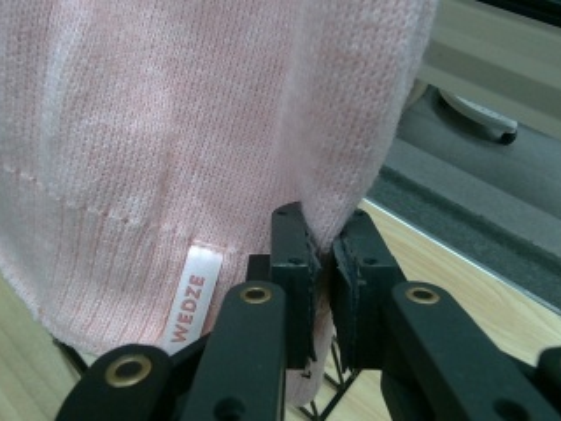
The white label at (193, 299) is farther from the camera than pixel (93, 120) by 1.0 inches.
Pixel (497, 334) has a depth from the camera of 13.4 inches.
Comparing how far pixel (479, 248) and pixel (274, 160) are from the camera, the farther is pixel (479, 248).
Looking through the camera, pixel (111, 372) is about 2.2 inches away.
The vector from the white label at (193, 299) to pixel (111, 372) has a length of 3.6 inches.
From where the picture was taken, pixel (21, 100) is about 4.7 inches away.
